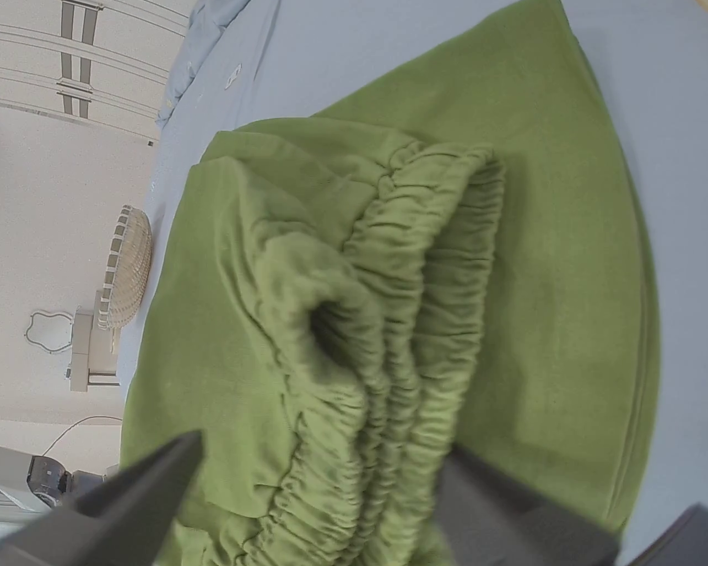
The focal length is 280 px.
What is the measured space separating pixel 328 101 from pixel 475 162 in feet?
0.35

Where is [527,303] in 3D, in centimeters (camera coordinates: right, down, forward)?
(4.6, 0.5, 7.1)

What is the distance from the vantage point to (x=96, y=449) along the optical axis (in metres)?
2.10

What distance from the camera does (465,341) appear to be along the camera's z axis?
0.259ft

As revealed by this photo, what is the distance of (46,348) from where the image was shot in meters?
1.86

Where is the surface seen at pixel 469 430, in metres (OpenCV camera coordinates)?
(0.034, 0.041, 0.074)

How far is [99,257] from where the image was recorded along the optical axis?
2344 millimetres

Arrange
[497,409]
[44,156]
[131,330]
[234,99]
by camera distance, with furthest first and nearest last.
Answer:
[44,156] > [131,330] > [234,99] > [497,409]

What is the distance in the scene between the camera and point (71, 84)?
0.95 metres

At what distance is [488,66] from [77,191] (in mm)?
3692

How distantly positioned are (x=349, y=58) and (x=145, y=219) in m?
0.52

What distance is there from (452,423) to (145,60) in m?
1.79

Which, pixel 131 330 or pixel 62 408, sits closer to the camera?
pixel 131 330

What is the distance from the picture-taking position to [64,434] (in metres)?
1.90

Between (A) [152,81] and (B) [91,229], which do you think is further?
(B) [91,229]

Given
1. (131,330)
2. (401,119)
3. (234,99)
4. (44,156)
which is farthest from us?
(44,156)

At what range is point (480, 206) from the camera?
0.08 m

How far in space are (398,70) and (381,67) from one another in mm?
17

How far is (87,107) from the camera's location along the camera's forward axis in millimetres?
1182

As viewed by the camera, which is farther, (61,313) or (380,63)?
(61,313)

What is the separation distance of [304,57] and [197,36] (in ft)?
2.31

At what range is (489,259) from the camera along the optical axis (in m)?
0.08

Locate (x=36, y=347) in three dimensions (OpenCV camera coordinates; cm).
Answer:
(-321.0, 66.7, 176.7)
